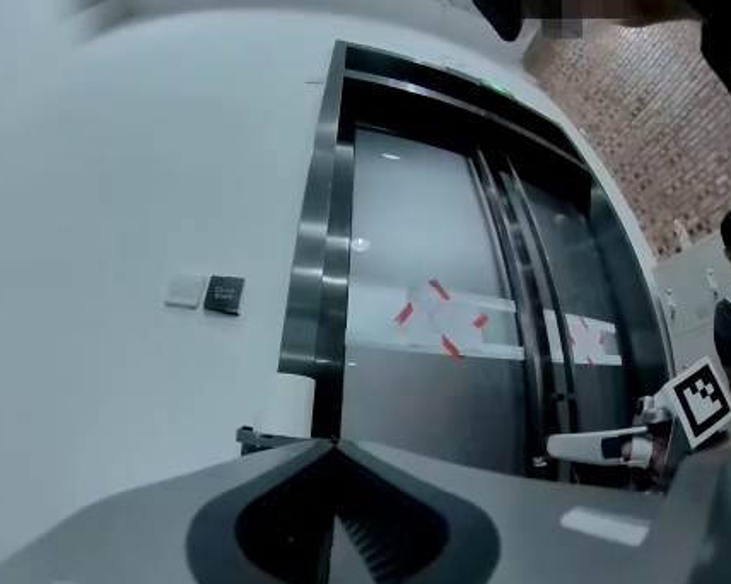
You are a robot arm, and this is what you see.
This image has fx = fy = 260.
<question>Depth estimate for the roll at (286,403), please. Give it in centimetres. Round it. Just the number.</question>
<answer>42</answer>
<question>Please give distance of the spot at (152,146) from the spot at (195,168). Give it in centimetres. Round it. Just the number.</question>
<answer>25</answer>
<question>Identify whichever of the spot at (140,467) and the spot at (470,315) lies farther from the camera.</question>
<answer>spot at (470,315)</answer>
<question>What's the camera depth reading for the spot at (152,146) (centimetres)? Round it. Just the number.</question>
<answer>69</answer>
